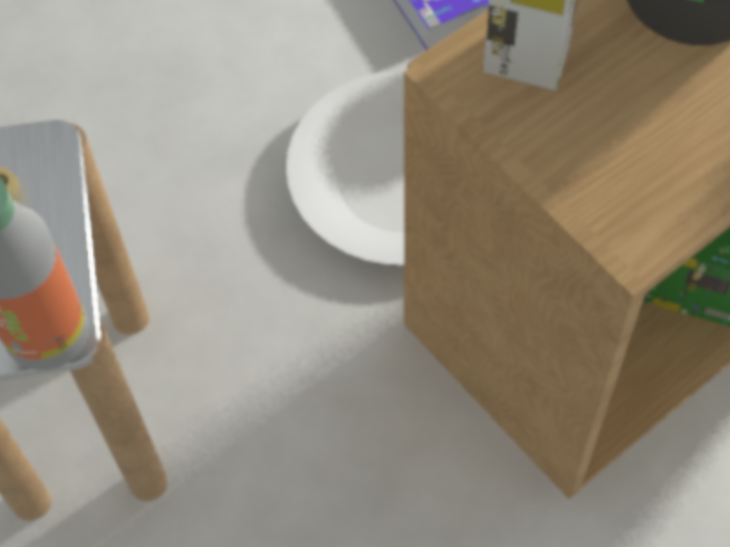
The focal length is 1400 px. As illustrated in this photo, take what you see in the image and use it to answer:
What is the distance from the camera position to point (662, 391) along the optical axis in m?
1.085

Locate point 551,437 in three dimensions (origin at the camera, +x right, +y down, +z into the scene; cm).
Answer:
(13.5, 11.9, 100.5)

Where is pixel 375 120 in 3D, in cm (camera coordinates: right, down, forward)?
(1.0, -13.2, 122.1)

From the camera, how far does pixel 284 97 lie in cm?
124.2

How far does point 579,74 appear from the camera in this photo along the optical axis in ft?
2.755

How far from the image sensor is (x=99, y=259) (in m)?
1.027

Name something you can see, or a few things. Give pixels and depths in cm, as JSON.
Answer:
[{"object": "bottle", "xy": [16, 273], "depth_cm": 74.9}]

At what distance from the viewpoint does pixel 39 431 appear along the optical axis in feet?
3.589

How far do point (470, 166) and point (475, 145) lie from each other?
2.6 cm

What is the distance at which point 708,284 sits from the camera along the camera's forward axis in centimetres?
106.7

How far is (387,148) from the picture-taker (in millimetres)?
1210

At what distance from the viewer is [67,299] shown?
804mm
